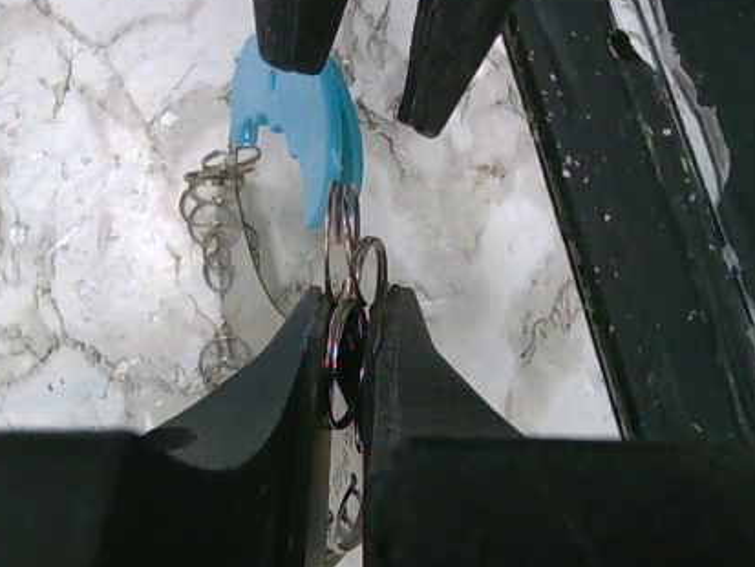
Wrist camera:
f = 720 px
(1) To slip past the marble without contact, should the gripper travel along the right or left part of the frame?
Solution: Right
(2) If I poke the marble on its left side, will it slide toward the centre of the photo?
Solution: Yes
